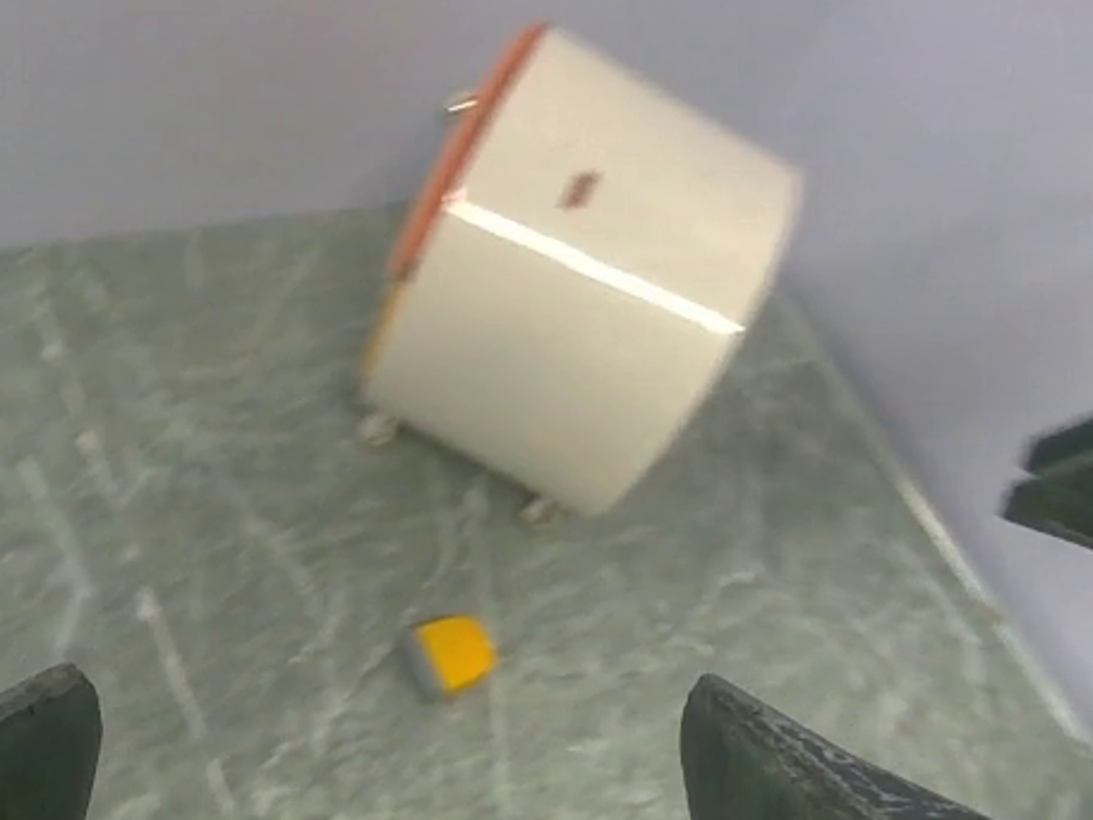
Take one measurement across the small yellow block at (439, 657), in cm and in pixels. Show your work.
Actual span ≈ 5.2 cm
Edges: (414, 670), (487, 634)
Span in pixels = √((487 - 414)² + (670 - 634)²) = 81 px
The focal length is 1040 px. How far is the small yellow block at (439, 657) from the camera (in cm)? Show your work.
Depth = focal length × actual span / span in pixels = 1040 × 5.2 / 81 = 66.8 cm
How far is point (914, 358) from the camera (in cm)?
86.3
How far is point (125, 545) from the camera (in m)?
0.622
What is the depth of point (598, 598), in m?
0.702
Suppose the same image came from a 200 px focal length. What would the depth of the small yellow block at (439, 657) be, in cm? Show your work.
Depth = focal length × actual span / span in pixels = 200 × 5.2 / 81 = 12.8 cm
